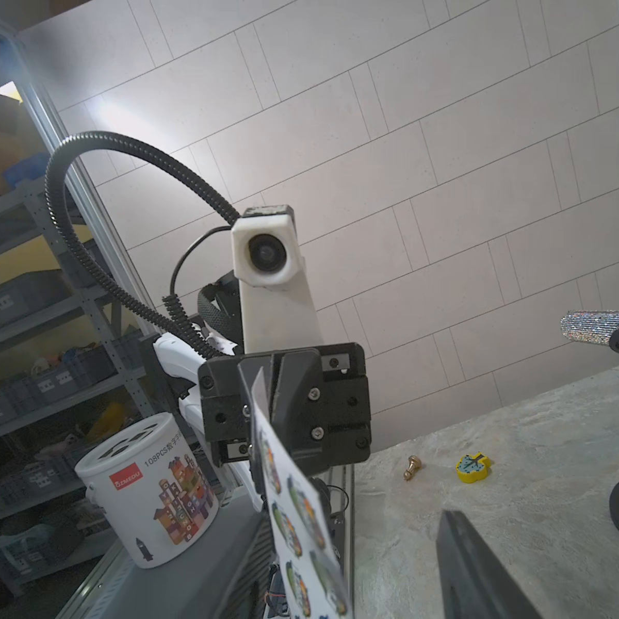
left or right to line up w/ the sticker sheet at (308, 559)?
left
